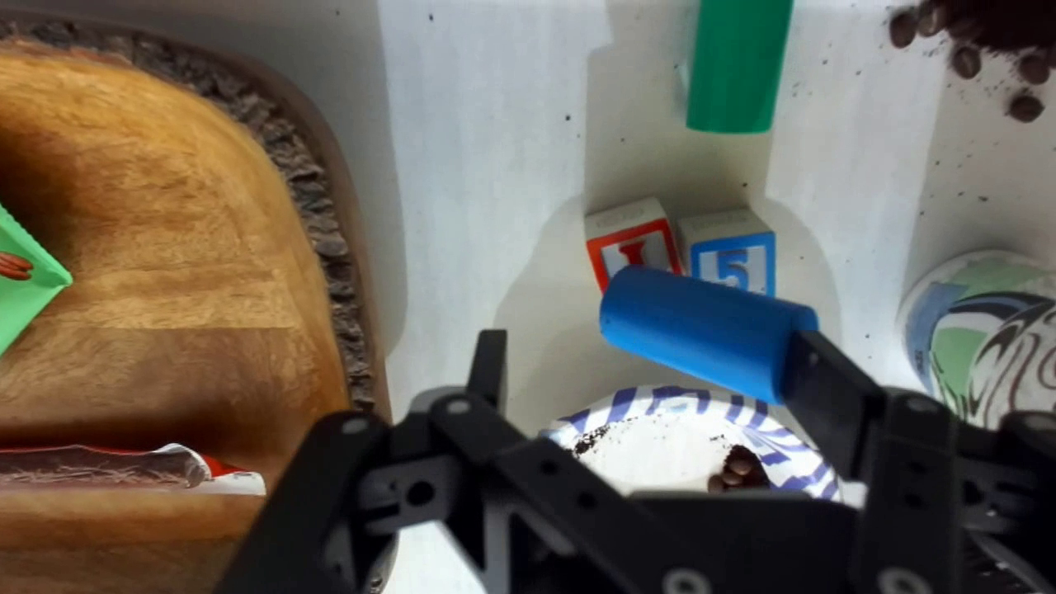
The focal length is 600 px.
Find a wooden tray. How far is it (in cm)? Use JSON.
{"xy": [181, 351], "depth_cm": 25.4}
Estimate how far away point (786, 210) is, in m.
0.23
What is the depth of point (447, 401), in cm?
12.2
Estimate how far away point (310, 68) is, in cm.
22.1
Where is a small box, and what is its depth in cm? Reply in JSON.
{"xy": [728, 238], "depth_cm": 20.5}
